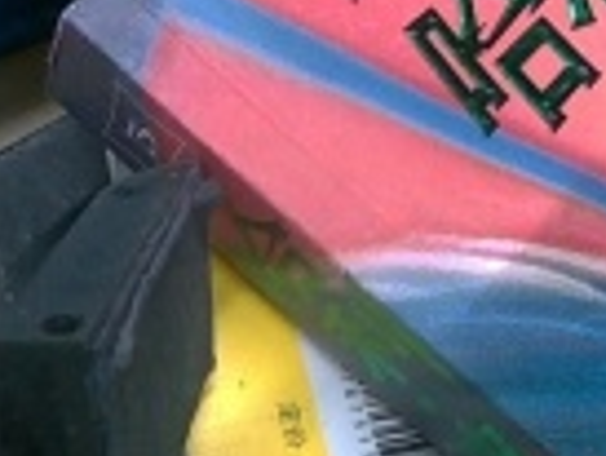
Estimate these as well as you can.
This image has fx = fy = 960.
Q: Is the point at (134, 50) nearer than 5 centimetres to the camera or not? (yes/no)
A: no
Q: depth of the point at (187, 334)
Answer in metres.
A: It's 0.085 metres away.
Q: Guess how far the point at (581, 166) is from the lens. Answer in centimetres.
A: Estimated at 11.1 centimetres.
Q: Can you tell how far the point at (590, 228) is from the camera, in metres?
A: It's roughly 0.099 metres from the lens.
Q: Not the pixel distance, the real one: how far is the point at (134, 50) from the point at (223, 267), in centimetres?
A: Somewhere around 2.3 centimetres.
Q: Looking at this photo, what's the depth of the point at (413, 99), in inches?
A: The camera is 3.9 inches from the point at (413, 99).
